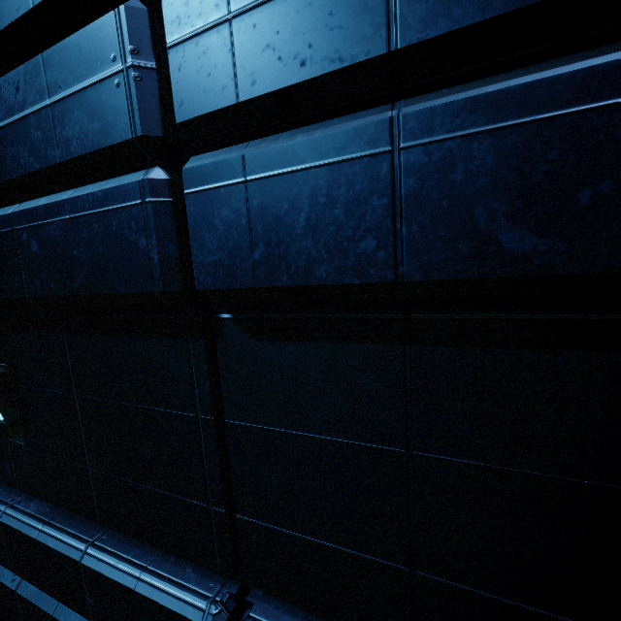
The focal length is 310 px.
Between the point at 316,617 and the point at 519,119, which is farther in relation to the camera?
the point at 316,617

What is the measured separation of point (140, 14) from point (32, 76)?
3.29 feet

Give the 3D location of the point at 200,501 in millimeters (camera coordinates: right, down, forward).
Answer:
(-865, 1497, 2438)

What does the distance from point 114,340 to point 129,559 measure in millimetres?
2034

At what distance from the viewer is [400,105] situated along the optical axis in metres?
1.31

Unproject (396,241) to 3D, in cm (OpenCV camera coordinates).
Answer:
(37, -30, 135)

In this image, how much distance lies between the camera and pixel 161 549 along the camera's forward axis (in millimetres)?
2895

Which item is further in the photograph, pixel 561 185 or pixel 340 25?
pixel 340 25

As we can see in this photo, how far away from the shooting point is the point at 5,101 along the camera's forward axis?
228 centimetres

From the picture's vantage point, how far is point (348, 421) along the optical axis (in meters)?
1.81

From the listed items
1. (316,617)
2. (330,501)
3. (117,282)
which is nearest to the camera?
(330,501)

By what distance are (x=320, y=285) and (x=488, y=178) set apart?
81 cm

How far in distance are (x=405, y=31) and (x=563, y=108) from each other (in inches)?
25.7

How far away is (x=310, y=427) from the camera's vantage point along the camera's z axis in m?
1.92

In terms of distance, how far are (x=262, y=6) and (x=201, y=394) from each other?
2.24 m

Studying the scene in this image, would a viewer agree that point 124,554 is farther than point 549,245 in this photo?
Yes

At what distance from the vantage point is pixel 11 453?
142 inches

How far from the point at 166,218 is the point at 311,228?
100cm

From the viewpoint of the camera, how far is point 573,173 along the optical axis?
3.54 ft

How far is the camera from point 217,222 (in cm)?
170

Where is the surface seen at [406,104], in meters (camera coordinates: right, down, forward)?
(0.40, -0.86, 1.30)

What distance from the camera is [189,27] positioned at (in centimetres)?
158

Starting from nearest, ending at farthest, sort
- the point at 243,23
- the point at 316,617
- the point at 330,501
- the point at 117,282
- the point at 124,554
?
the point at 243,23 → the point at 330,501 → the point at 117,282 → the point at 316,617 → the point at 124,554
